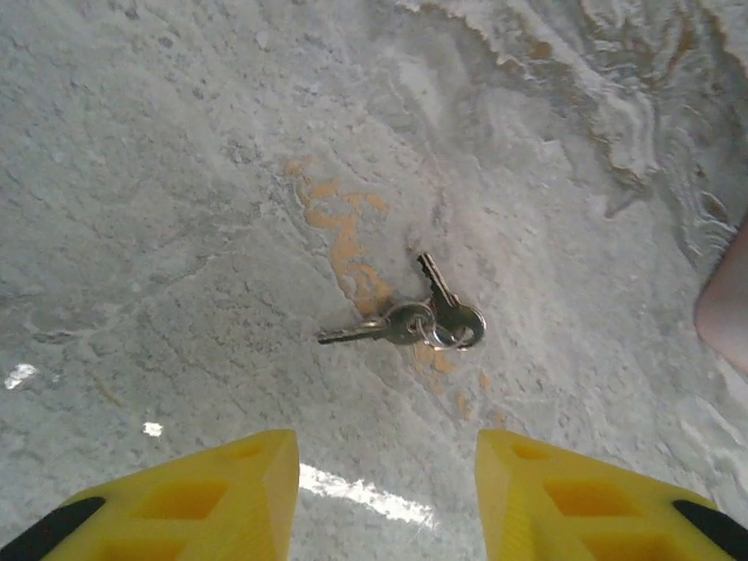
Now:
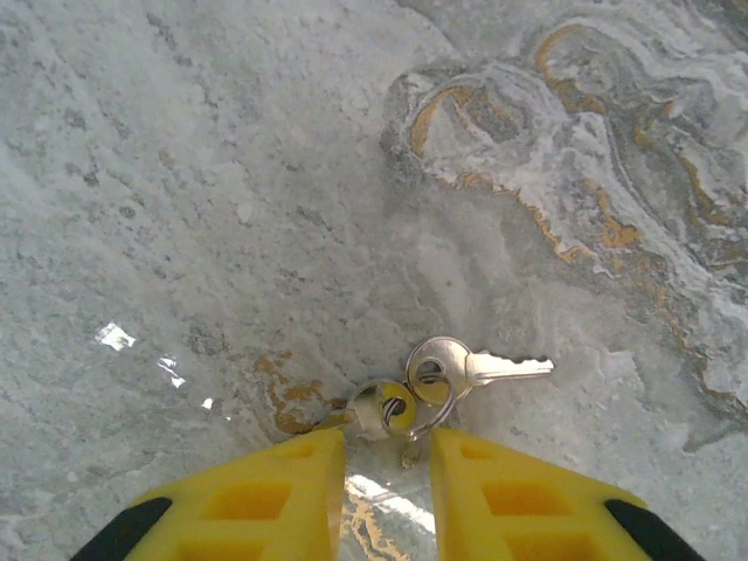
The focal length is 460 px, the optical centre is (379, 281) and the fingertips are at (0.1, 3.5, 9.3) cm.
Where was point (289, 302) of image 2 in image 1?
[305, 113]
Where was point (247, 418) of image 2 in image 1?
[282, 218]
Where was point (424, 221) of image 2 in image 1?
[400, 43]
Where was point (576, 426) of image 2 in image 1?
[530, 202]
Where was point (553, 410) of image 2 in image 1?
[513, 191]
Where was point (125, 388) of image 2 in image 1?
[176, 199]
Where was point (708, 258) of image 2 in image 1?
[599, 65]
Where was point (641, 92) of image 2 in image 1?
out of view
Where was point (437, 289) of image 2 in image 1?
[417, 97]
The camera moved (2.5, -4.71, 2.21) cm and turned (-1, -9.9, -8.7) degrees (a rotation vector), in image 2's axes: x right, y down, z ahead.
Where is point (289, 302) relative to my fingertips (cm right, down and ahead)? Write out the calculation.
Same point in image 1: (305, 113)
Lens distortion: small
Without the rotation = (305, 113) rotated by (1, 9.9, 8.7) degrees = (411, 102)
Shift in y = 102 - 302 = -200 px
Pixels from centre = 102 - 281 = -179 px
Depth = (focal length × move down - pixels from centre × move ahead) / shift = (460 × (-4.71) - (-179) × 2.21) / (-200) = (-2166.6 - (-395.59)) / (-200) = -1771.01 / (-200) = 8.9 cm
Right of the camera = (x - centre x) × depth / focal length = (289 - 379) × 8.9 / 460 = -1.7 cm
Down from the camera = (y - centre y) × depth / focal length = (302 - 281) × 8.9 / 460 = 0.4 cm
Offset = (right, down, depth) - fingertips = (-1.7, 0.4, 8.9) - (0.1, 3.5, 9.3) = (-1.8, -3.1, -0.4) cm
Is that point where the fingertips would close? no
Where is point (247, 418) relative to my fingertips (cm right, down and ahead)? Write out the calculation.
Same point in image 1: (282, 218)
Lens distortion: small
Without the rotation = (282, 218) rotated by (1, 9.9, 8.7) degrees = (373, 203)
Shift in y = 203 - 418 = -215 px
Pixels from centre = 203 - 281 = -78 px
Depth = (focal length × move down - pixels from centre × move ahead) / shift = (460 × (-4.71) - (-78) × 2.21) / (-215) = (-2166.6 - (-172.38)) / (-215) = -1994.22 / (-215) = 9.3 cm
Right of the camera = (x - centre x) × depth / focal length = (247 - 379) × 9.3 / 460 = -2.7 cm
Down from the camera = (y - centre y) × depth / focal length = (418 - 281) × 9.3 / 460 = 2.8 cm
Offset = (right, down, depth) - fingertips = (-2.7, 2.8, 9.3) - (0.1, 3.5, 9.3) = (-2.8, -0.7, 0.0) cm
Is that point where the fingertips would close? maybe
